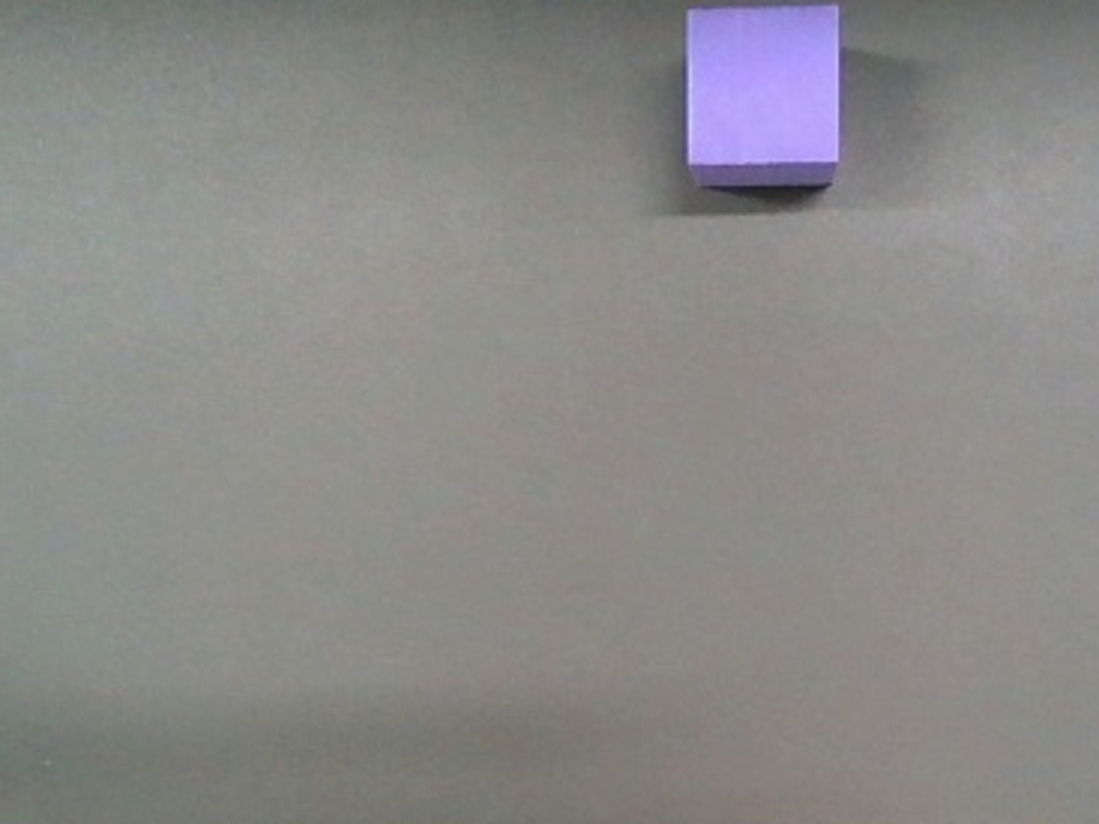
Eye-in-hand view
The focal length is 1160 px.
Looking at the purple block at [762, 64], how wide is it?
I'd say 0.060 meters.

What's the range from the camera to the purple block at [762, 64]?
Its depth is about 0.461 meters.

